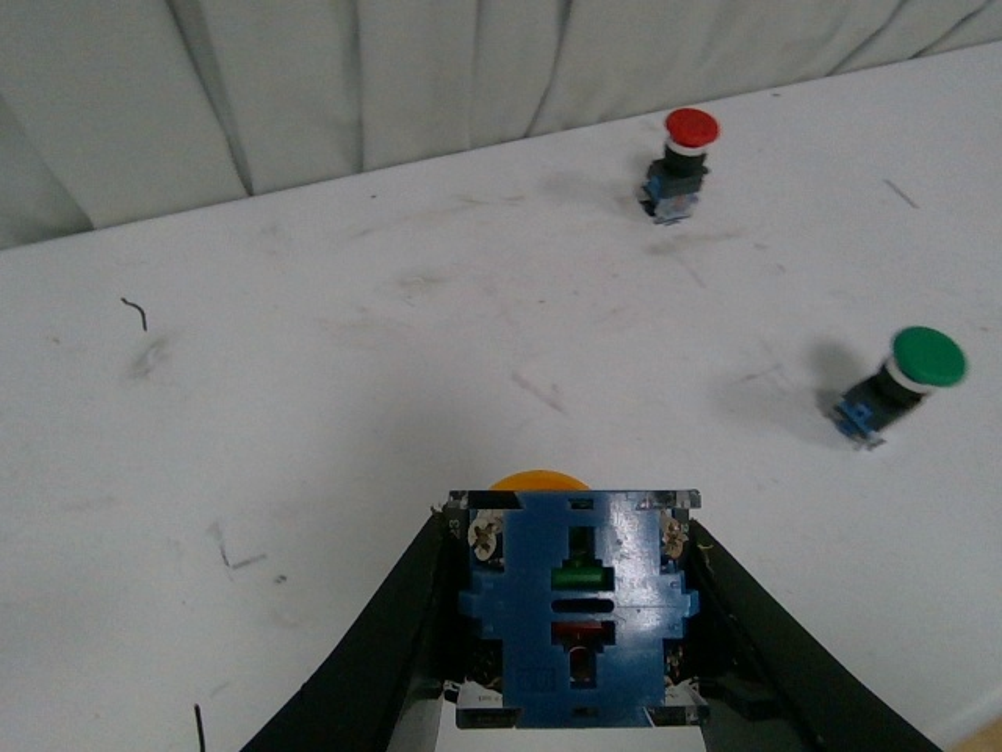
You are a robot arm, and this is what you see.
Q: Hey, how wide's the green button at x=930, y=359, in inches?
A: About 1.4 in.
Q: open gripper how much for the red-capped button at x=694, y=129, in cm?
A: Best guess: 3.6 cm.
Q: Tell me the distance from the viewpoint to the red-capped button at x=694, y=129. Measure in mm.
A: 426 mm or so.
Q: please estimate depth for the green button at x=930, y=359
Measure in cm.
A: 32.2 cm, roughly.
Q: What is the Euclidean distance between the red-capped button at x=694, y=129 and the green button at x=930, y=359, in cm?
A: Approximately 21.3 cm.
